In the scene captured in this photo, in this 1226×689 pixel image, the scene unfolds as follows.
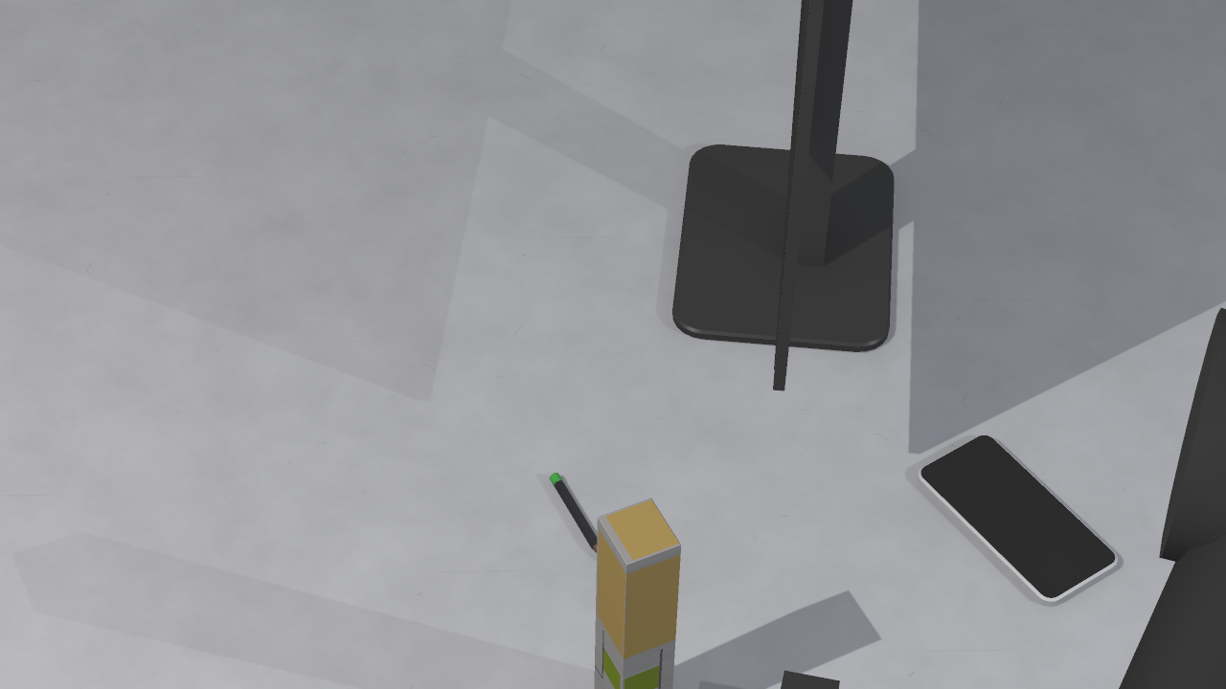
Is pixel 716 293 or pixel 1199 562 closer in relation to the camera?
pixel 1199 562

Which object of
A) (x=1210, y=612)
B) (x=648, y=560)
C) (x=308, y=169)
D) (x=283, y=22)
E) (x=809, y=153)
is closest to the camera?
(x=1210, y=612)

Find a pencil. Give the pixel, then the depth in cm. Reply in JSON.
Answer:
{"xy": [574, 510], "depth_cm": 177.8}

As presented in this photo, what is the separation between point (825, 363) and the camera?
1893mm

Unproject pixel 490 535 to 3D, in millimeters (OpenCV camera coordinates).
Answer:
(-88, 138, 1770)

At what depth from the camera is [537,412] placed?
6.077 feet

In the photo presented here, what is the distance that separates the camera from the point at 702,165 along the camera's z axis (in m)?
2.030

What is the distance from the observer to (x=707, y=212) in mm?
1991

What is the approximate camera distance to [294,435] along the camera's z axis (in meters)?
1.833

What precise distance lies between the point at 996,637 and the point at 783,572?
0.157 meters

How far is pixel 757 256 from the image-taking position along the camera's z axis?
1957 millimetres

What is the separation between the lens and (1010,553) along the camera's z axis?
175.6 centimetres

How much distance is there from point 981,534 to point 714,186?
1.333 feet

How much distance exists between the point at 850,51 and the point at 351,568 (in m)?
0.701

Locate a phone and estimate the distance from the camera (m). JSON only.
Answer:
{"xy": [1017, 520], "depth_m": 1.778}

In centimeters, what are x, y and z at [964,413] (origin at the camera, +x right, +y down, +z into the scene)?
(26.7, 5.3, 185.9)

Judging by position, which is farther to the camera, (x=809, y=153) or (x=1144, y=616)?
(x=809, y=153)

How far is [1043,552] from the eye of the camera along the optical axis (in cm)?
175.8

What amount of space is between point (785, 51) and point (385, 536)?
0.633 m
